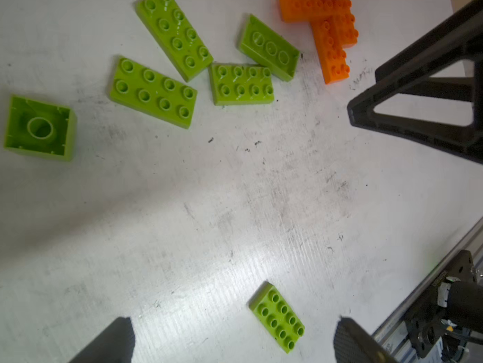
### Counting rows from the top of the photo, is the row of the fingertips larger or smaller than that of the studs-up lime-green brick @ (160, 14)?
The row number is larger for the fingertips.

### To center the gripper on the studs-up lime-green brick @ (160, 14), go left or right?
I'd say left.

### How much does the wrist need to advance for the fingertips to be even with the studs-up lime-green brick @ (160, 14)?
171 mm forward.

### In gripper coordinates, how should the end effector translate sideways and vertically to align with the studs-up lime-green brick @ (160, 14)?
The gripper should go 60 mm left and 128 mm up.

